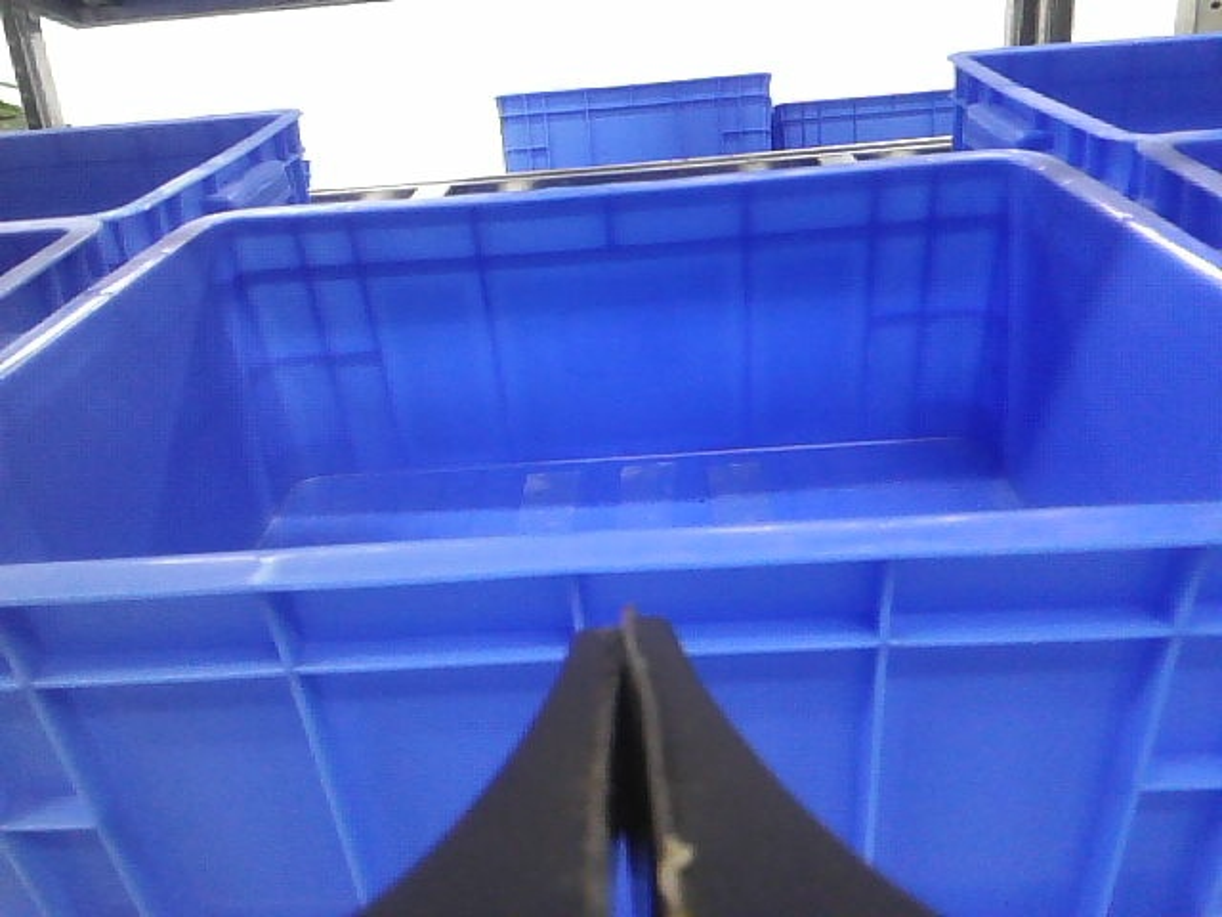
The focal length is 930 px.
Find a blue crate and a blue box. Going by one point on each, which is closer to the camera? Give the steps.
Blue crate: pixel (718, 115), depth: about 138.7 cm
Blue box: pixel (863, 119), depth: about 163.4 cm
Comparison: 138.7 < 163.4
Closer: blue crate
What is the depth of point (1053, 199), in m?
0.417
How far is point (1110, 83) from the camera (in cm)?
73.2
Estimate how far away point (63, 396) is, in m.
0.349
